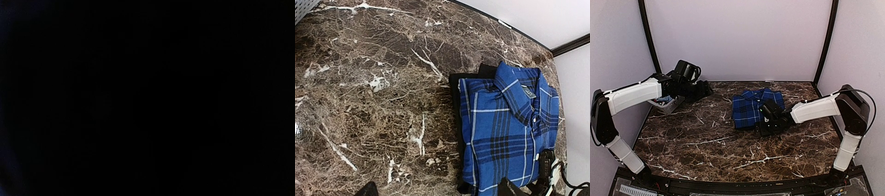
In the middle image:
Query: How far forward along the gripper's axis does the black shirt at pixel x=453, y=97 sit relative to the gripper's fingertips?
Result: About 24.2 centimeters, forward only.
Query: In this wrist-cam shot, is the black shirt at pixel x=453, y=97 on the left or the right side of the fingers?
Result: Confirmed: right.
